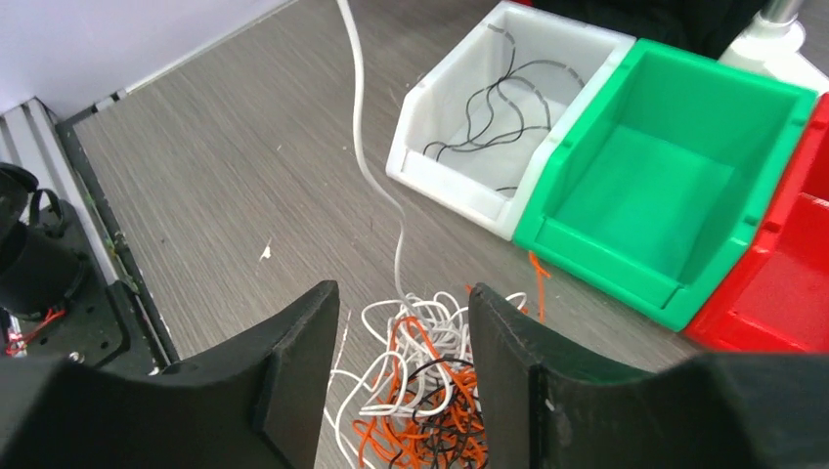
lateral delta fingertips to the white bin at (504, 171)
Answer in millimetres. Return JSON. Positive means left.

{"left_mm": -88}

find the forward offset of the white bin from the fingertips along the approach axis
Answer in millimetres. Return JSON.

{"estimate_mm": 202}

